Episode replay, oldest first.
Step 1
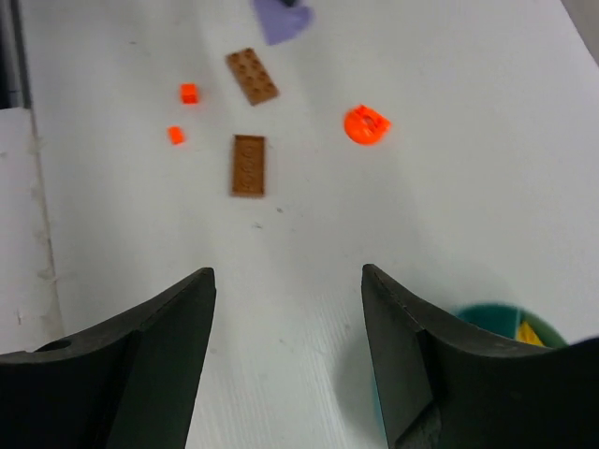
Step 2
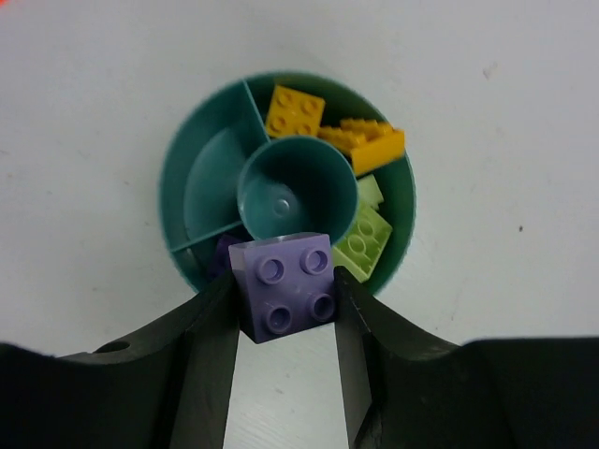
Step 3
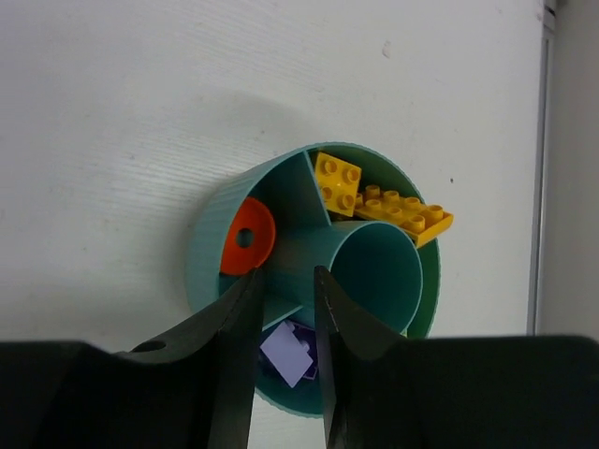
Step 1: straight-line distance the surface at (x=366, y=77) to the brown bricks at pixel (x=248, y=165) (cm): 18
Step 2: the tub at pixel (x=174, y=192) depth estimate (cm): 23
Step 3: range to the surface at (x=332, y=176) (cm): 22
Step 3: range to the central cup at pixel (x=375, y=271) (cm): 22
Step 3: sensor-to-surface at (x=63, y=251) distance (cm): 22
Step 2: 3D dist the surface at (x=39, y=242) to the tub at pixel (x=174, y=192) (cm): 13
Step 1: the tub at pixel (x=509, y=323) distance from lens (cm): 28
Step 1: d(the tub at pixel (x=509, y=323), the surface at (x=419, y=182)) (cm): 18
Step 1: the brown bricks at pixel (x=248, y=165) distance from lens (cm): 37
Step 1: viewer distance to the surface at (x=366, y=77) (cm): 43
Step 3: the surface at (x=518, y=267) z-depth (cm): 45
